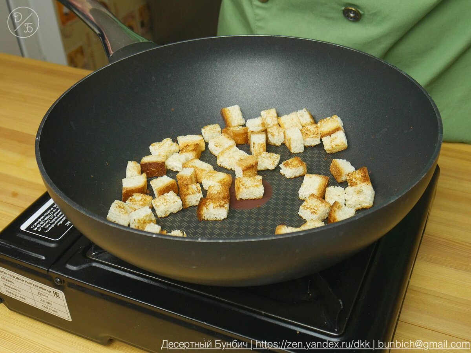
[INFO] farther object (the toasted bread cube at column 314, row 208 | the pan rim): toasted bread cube
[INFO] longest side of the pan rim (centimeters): 24
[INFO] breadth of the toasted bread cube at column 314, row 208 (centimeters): 2
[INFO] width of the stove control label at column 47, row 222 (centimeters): 4
